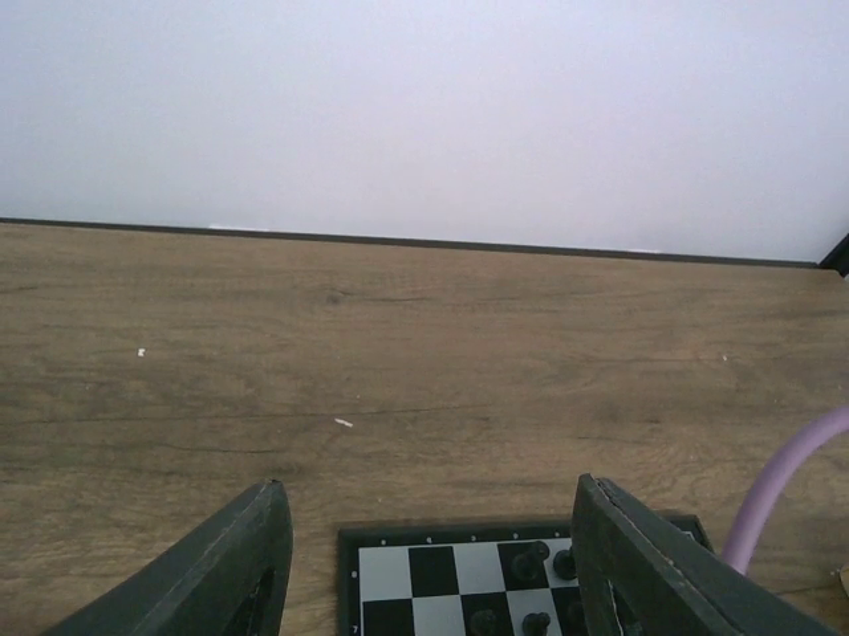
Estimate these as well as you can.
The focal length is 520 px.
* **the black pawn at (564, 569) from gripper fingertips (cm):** 30.4
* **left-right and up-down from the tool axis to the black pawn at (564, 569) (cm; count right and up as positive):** 9.1, -23.0
